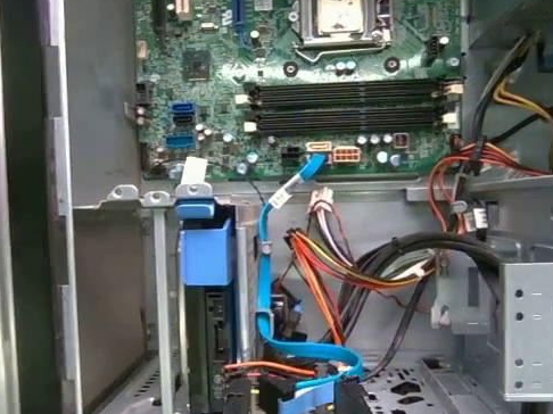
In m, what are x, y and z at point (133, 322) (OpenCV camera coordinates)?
(-0.110, 0.089, 0.338)

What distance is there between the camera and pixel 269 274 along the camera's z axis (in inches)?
11.53

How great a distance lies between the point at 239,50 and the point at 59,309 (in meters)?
0.240

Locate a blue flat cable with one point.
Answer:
[295, 386]

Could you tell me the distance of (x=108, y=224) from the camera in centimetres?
30.3

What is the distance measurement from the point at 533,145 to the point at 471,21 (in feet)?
0.346

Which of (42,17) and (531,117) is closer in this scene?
(42,17)

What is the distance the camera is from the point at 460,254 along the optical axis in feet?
0.996

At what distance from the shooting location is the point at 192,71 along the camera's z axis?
1.173ft

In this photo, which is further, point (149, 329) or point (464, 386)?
point (149, 329)

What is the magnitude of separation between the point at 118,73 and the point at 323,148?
16.2cm

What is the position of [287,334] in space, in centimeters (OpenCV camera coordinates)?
(0.8, 9.8, 34.0)

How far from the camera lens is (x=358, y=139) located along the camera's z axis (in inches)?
13.40

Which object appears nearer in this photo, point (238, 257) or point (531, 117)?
point (238, 257)

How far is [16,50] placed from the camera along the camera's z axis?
0.200 metres

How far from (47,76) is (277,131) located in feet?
0.584

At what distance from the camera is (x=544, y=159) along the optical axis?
0.352m

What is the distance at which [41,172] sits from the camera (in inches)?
7.89
